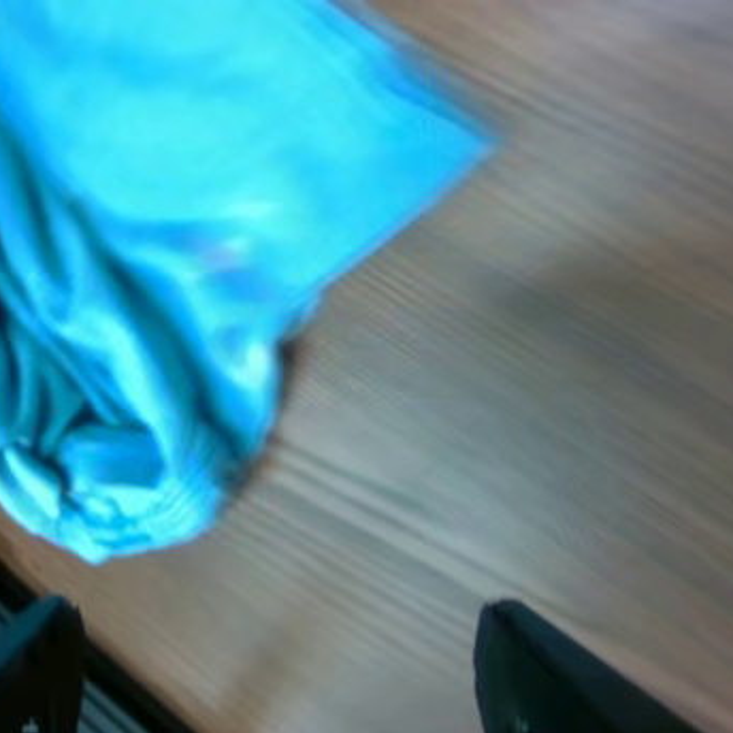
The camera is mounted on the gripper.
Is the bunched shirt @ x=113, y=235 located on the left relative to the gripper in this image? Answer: yes
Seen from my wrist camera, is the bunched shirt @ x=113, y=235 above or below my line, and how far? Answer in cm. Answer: 0.8 cm up
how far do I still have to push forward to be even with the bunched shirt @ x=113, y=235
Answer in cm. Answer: 20.8 cm
